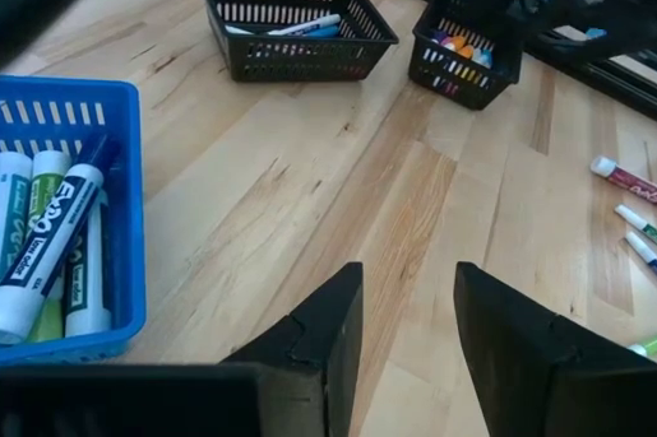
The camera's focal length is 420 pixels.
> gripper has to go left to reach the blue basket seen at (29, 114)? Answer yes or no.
yes
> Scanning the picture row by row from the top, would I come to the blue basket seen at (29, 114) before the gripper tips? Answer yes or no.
Yes.
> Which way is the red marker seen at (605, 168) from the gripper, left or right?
My answer: right.
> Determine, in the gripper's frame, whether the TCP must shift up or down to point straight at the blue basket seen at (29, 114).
Move the gripper up.
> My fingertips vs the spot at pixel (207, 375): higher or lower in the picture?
The fingertips are higher in the picture.
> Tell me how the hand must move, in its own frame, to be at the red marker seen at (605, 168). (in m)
It's 0.228 m to the right, 0.048 m down and 0.320 m forward in the gripper's frame.
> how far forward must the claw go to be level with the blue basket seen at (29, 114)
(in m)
0.132 m from the fingertips.
